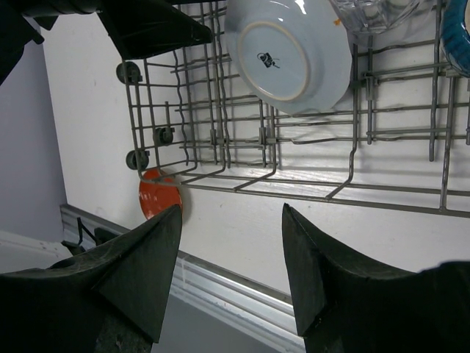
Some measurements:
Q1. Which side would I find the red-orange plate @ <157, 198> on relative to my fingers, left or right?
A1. Left

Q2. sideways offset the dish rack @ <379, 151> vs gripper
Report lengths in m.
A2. Right 0.151 m

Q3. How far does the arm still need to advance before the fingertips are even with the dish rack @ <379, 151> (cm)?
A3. 13.4 cm

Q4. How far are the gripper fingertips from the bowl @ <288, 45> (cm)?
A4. 18.0 cm

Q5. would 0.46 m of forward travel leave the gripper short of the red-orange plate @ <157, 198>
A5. No

